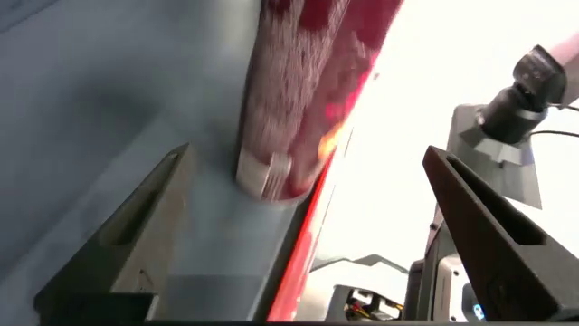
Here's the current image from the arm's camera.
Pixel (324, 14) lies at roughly 10.9 cm from the camera.
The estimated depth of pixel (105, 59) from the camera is 25.9 cm.
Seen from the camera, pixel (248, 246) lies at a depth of 19.9 cm.
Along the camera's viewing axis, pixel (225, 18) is 32.4 cm out.
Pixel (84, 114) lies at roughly 22.7 cm from the camera.
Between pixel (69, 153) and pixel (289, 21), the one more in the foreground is pixel (289, 21).
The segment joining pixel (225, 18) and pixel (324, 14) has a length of 25.4 cm.
